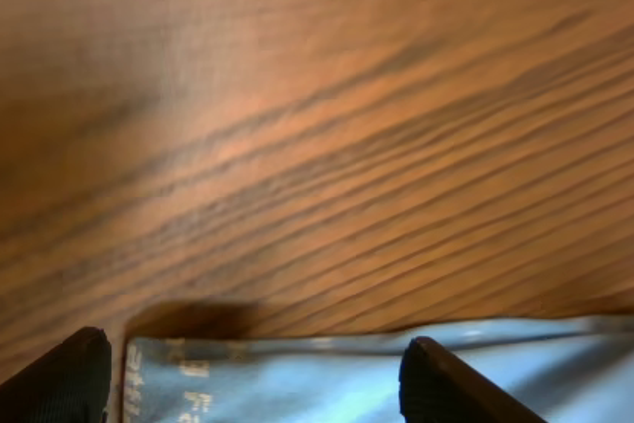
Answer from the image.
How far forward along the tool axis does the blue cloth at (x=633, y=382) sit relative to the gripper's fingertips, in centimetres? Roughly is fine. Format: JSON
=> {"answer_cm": 9}
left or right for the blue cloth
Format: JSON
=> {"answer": "right"}
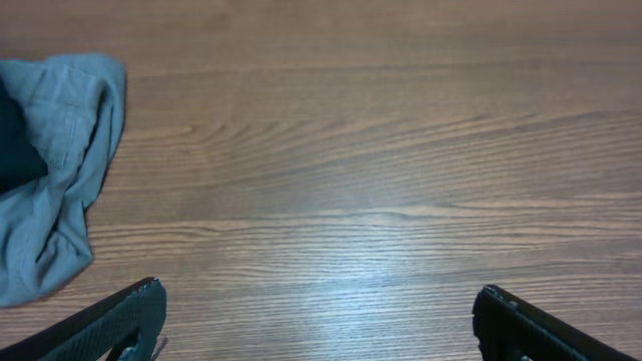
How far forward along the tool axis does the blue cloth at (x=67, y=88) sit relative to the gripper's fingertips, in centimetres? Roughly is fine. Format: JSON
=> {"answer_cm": 27}
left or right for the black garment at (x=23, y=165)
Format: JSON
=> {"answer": "left"}
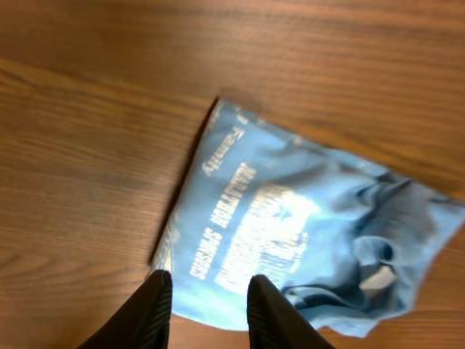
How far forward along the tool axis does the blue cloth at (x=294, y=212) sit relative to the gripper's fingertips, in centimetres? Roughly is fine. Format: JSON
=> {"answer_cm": 12}
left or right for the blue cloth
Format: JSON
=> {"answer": "right"}
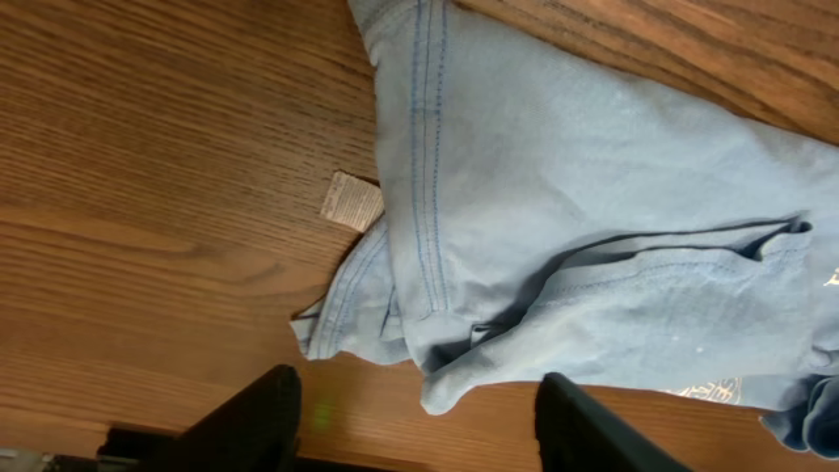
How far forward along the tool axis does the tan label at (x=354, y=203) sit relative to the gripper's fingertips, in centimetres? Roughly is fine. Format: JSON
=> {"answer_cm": 11}
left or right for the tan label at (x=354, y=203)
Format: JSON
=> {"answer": "left"}
